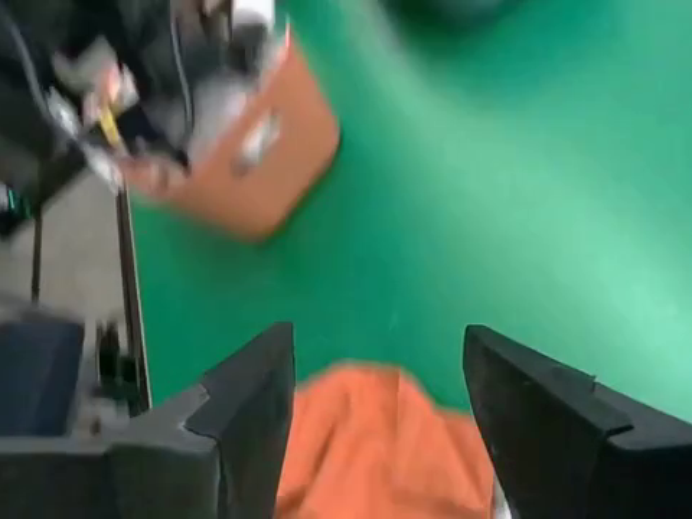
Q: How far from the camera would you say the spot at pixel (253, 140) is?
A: Approximately 37.5cm.
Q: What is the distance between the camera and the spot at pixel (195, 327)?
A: Approximately 46.1cm.
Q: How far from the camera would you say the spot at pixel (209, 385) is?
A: Approximately 7.2cm.
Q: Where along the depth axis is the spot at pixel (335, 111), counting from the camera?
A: Approximately 49.0cm.
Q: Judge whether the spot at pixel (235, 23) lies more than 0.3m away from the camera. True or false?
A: True.
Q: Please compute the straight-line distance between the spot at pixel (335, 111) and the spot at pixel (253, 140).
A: Approximately 14.4cm.
